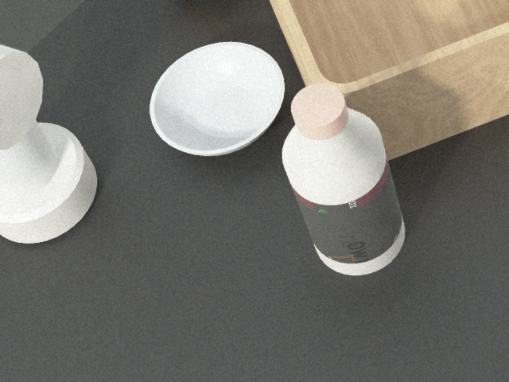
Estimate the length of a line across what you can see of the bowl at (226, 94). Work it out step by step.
Actual span ~ 9.5 cm
Endpoints: (155, 130), (279, 68)
Span in the image = sqrt((279 - 155)**2 + (130 - 68)**2) = 139 px
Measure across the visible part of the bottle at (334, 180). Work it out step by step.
Actual span ~ 5.7 cm
Endpoints: (294, 192), (388, 165)
Span in the image = sqrt((388 - 294)**2 + (192 - 165)**2) = 98 px
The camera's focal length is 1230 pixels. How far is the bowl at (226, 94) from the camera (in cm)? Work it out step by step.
Distance = focal length * actual span / span in the image = 1230 * 9.5 / 139 = 84.1 cm
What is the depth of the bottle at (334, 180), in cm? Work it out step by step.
Distance = focal length * actual span / span in the image = 1230 * 5.7 / 98 = 71.5 cm
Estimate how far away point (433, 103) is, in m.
0.786
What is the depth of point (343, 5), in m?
0.899
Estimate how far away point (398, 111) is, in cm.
78.2
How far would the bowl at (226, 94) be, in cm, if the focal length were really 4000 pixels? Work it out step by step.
Distance = focal length * actual span / span in the image = 4000 * 9.5 / 139 = 273.4 cm
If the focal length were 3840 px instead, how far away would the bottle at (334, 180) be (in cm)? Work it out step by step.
Distance = focal length * actual span / span in the image = 3840 * 5.7 / 98 = 223.3 cm
